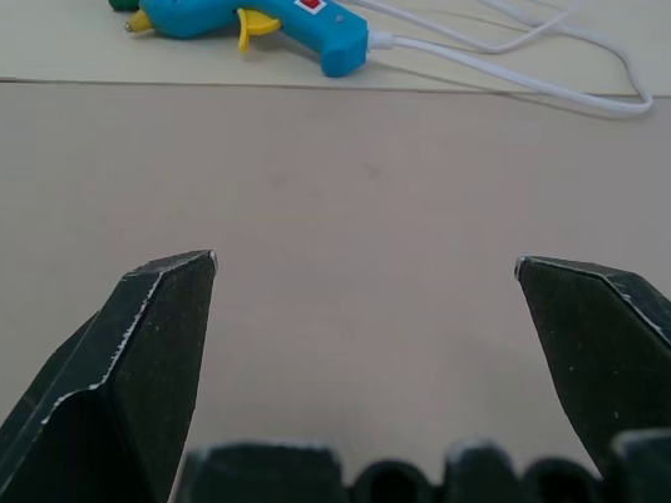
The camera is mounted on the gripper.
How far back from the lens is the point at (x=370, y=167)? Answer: The range from the camera to the point at (x=370, y=167) is 21.7 cm.
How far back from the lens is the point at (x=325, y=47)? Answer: Looking through the camera, the point at (x=325, y=47) is about 25.7 cm away.
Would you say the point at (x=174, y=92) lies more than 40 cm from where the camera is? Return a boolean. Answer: False
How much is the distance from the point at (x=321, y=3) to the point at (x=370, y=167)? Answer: The estimated distance from the point at (x=370, y=167) to the point at (x=321, y=3) is 11.3 cm.
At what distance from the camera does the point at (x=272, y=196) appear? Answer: The point at (x=272, y=196) has a depth from the camera of 19.5 cm.
